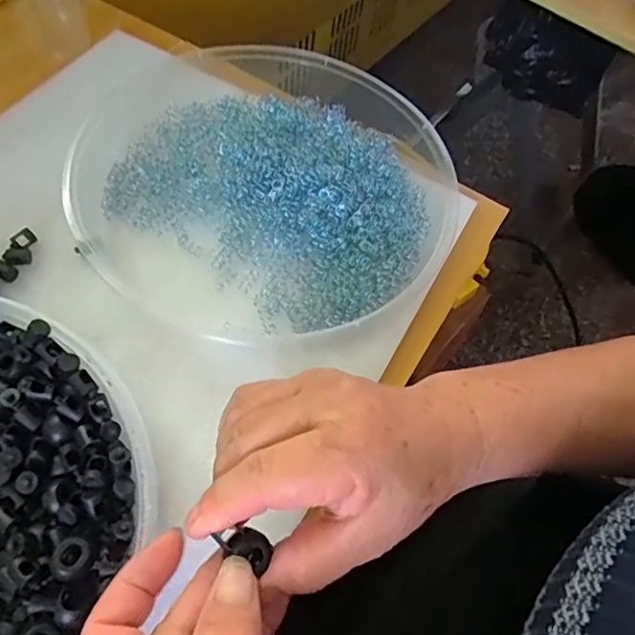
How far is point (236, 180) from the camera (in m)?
0.364
